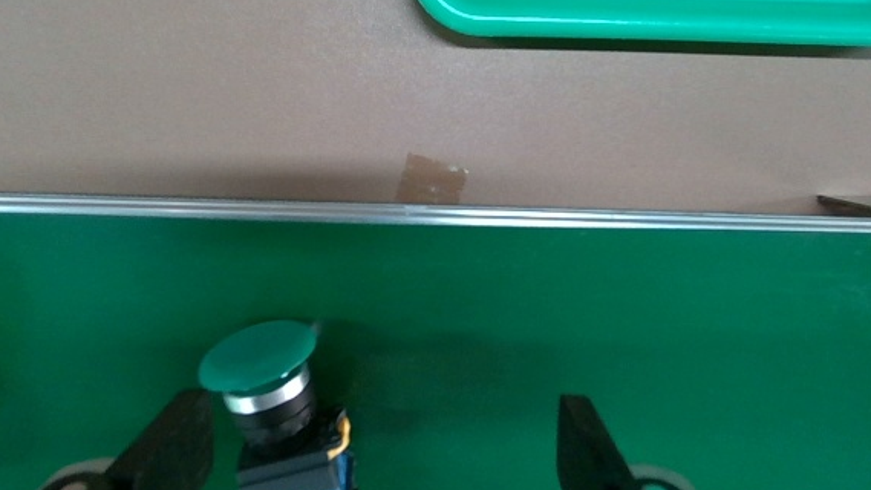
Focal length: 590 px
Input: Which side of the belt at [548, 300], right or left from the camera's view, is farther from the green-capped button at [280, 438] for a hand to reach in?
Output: Right
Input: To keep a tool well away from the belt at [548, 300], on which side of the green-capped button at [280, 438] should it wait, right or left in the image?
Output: Left
